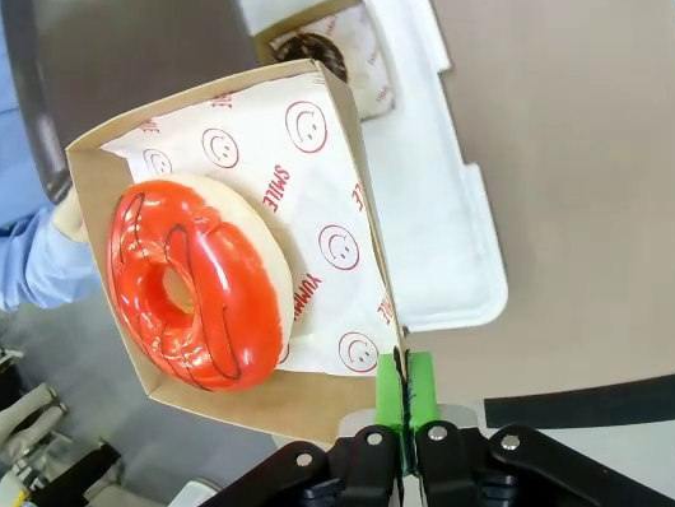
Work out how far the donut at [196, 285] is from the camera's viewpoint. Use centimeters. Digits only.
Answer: 16.3
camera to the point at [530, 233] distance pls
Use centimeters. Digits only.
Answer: 47.3
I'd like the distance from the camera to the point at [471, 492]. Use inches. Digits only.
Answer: 3.0
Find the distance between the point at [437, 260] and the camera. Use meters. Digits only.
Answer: 0.520
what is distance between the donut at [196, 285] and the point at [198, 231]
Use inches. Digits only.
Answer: 0.8
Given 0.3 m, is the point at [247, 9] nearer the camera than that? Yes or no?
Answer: no
